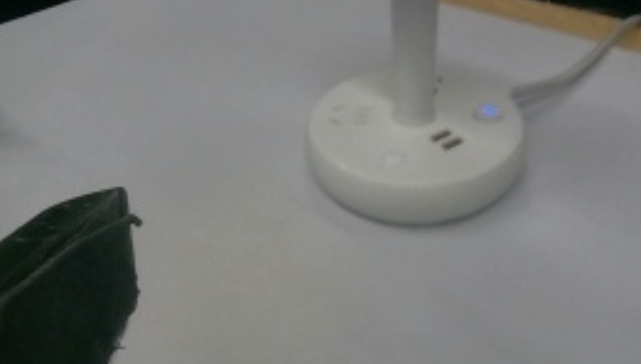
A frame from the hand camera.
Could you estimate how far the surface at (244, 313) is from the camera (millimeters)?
234 mm from the camera.
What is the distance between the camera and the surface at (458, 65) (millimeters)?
385 mm or so.
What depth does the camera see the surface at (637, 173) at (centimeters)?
Its depth is about 28 cm.
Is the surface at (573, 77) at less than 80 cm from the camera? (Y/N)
Y
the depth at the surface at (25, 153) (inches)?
I'd say 14 in.
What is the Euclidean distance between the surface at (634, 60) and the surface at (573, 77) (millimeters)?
approx 61 mm
